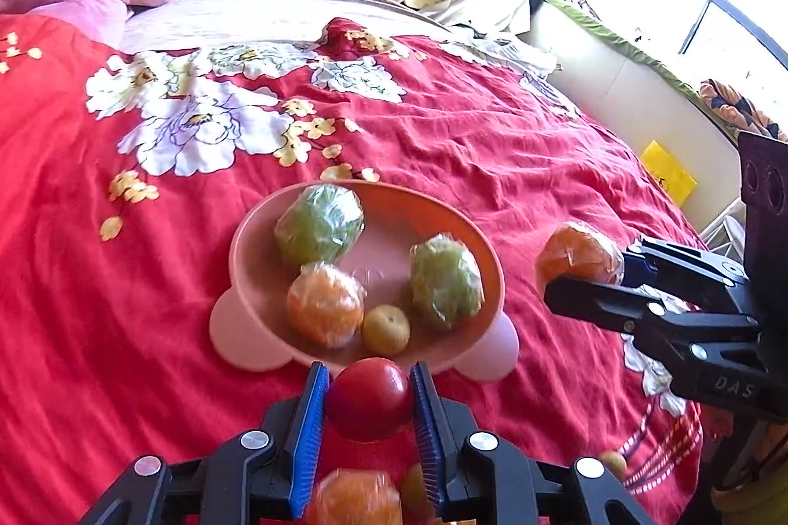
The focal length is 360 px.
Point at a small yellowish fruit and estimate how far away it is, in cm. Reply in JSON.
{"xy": [385, 329], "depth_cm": 17.6}
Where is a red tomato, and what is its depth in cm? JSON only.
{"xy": [368, 407], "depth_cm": 10.8}
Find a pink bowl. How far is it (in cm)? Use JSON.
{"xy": [250, 242], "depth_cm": 19.5}
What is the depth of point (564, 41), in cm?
129.8
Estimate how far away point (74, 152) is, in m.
0.22
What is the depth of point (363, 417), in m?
0.11
